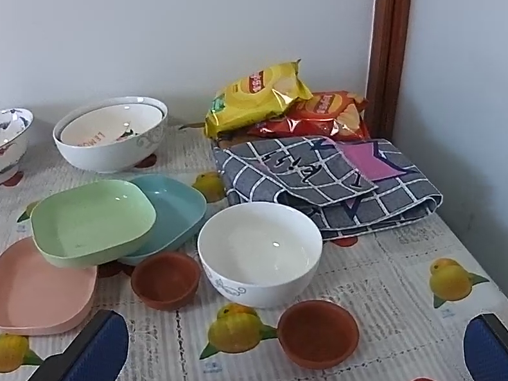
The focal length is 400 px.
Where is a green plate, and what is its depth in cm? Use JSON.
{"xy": [94, 223], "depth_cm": 43.3}
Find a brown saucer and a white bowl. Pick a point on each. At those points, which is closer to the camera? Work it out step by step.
Brown saucer: pixel (319, 333), depth ≈ 34.5 cm
White bowl: pixel (258, 249), depth ≈ 42.6 cm
Depths: 34.5 < 42.6
Answer: brown saucer
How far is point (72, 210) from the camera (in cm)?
43.0
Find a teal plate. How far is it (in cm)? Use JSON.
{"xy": [180, 205], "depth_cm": 49.6}
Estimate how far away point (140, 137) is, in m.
0.53
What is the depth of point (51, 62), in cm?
58.9
